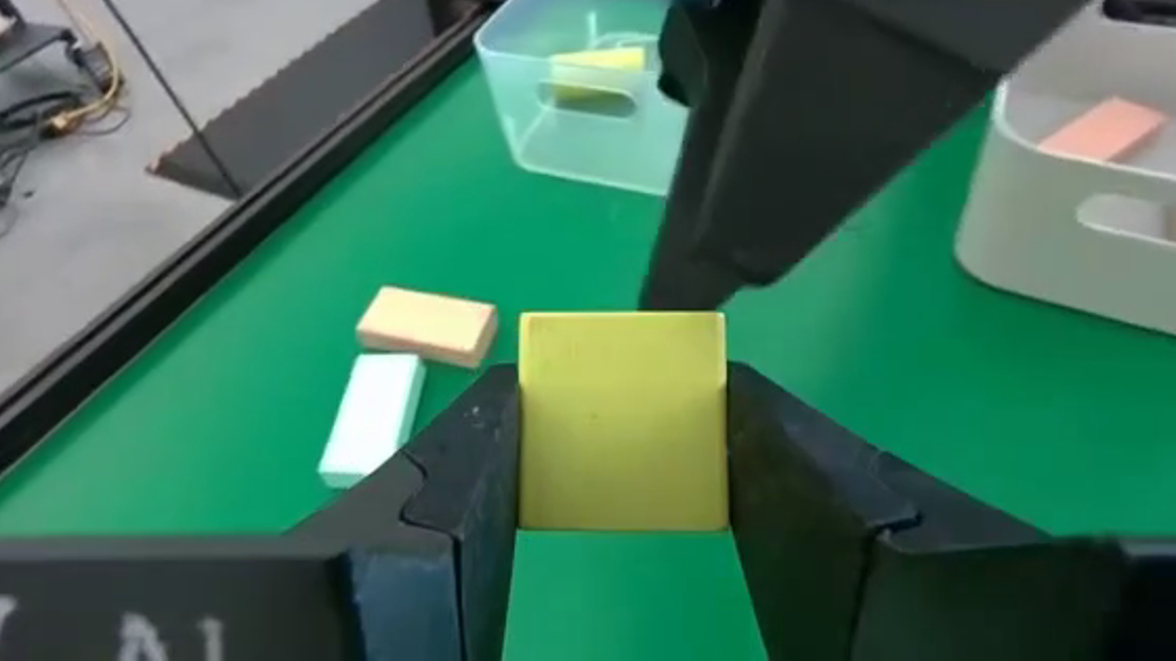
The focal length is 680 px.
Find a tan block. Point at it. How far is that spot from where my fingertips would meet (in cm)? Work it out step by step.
Where the fingertips would meet: at (616, 409), depth ≈ 11.0 cm
Tan block: at (427, 326), depth ≈ 32.4 cm
Forward = object depth - fingertip depth = 32.4 - 11.0 = 21.4 cm
Right of the fingertips ≈ -7.0 cm
Down from the fingertips ≈ -0.2 cm
Total distance = sqrt(forward^2 + right^2 + down^2) = sqrt(21.4^2 + (-7.0)^2 + (-0.2)^2) = 22.5 cm
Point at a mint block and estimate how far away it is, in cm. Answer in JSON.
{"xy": [374, 416], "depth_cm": 29.1}
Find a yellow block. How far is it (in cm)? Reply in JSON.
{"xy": [624, 420], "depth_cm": 9.7}
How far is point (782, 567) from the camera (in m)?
0.08
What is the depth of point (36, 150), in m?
2.15
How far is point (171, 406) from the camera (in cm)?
32.6
